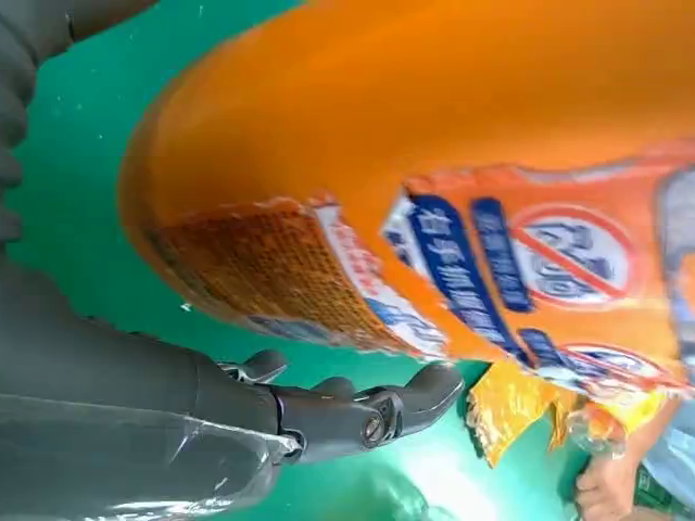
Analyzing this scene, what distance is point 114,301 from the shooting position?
200 millimetres

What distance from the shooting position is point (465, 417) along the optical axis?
1.345ft

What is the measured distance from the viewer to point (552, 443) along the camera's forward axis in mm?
549

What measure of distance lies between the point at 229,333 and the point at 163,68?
0.417ft

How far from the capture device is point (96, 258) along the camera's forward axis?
0.191m

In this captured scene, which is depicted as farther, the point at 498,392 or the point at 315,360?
the point at 498,392

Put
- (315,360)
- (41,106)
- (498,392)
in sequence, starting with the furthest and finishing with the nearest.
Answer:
1. (498,392)
2. (315,360)
3. (41,106)

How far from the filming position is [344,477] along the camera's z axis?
1.095 feet

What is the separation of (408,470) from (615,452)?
264 millimetres

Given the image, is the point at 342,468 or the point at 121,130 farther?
the point at 342,468

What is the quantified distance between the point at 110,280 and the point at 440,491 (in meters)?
0.355

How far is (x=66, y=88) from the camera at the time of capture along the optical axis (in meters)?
0.168

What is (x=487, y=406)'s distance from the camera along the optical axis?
415 mm

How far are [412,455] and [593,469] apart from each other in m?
0.362

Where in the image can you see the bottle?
(491, 164)

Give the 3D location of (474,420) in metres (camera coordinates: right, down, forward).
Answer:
(0.111, 0.140, 0.410)

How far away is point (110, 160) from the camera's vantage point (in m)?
0.183

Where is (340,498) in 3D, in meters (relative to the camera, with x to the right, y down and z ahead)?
(-0.005, 0.173, 0.338)
